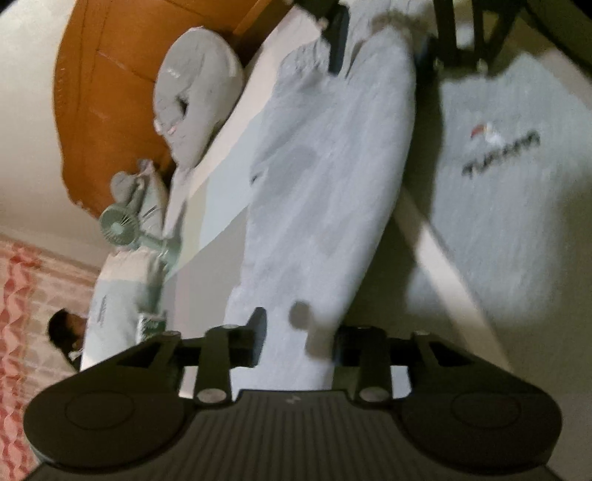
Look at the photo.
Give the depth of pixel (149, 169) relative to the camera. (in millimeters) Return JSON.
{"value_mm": 929}
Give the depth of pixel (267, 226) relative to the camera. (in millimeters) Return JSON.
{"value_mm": 212}
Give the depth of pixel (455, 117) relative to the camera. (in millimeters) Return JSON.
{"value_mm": 127}
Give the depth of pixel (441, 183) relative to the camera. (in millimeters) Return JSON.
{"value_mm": 130}
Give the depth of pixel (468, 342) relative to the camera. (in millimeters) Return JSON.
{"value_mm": 101}
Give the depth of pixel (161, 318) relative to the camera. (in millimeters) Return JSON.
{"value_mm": 560}
